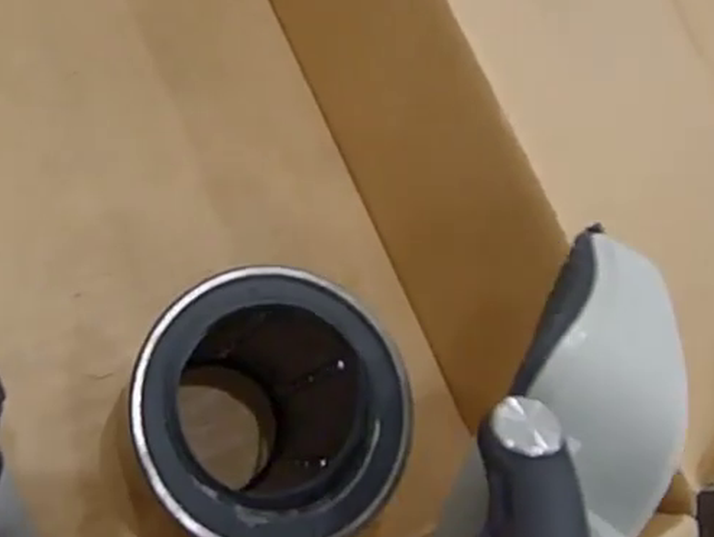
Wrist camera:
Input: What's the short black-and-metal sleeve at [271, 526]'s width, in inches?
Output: The short black-and-metal sleeve at [271, 526]: about 2.0 in.
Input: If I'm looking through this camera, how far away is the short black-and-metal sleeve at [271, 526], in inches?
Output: 4.6 in from the camera.
